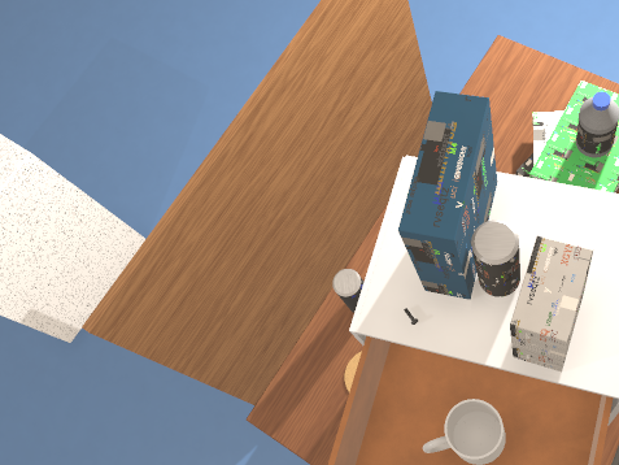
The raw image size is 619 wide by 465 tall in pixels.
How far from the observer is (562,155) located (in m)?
1.38

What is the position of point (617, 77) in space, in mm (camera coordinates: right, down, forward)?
(1056, -535, 2467)

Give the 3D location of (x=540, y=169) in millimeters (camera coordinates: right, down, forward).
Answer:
(439, -120, 1380)

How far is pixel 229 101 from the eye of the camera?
2.87 meters

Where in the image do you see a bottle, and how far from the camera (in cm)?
(597,125), 126.1 cm

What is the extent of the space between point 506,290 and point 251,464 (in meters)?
1.64

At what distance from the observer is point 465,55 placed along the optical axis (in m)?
2.66

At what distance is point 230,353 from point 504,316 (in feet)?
3.40

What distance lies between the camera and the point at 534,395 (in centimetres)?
100.6

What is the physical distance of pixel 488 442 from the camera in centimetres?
99.7

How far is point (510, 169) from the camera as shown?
1478 mm

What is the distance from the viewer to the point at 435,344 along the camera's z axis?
3.018 ft

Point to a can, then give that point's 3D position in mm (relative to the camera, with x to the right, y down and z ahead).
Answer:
[348,287], at (71, 99, 1337)

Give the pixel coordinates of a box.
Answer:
(450, 192)

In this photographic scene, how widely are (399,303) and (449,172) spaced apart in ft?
0.80

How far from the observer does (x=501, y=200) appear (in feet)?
3.17
